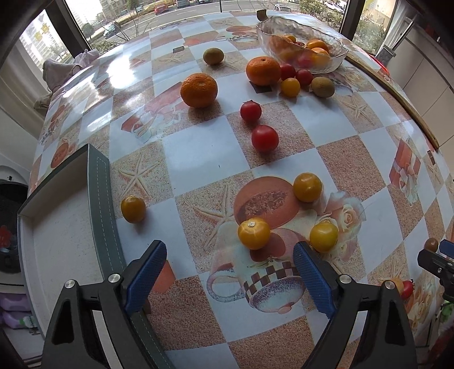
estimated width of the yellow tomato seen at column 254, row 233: 0.02 meters.
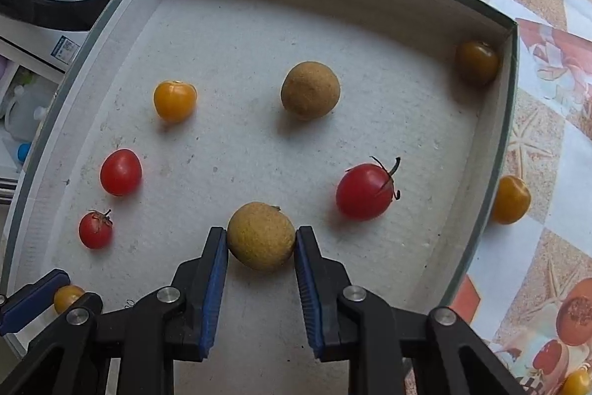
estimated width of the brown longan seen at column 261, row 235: 0.03 meters.
